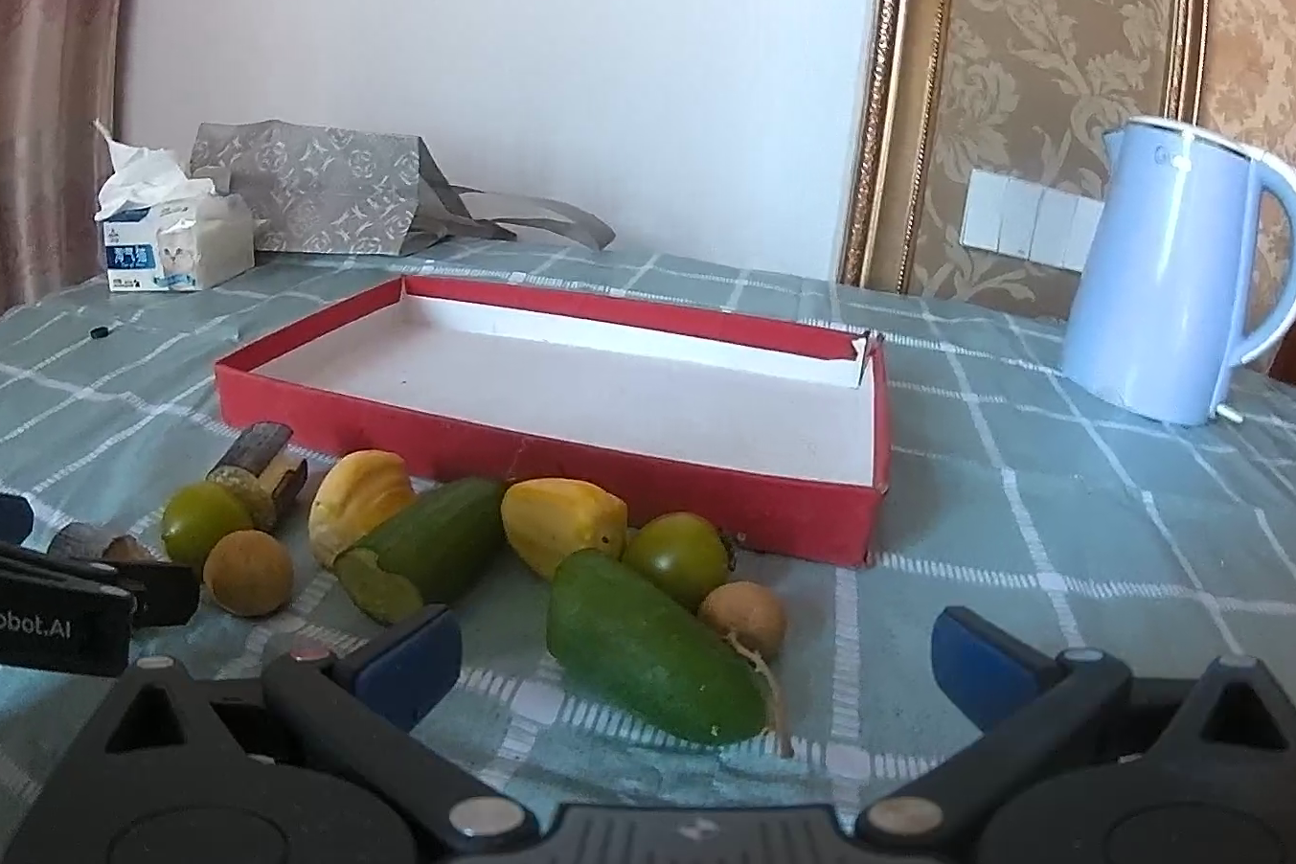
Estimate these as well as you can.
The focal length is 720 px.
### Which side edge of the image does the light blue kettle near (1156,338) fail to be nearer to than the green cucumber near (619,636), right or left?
left

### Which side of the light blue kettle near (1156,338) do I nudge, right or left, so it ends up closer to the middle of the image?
right

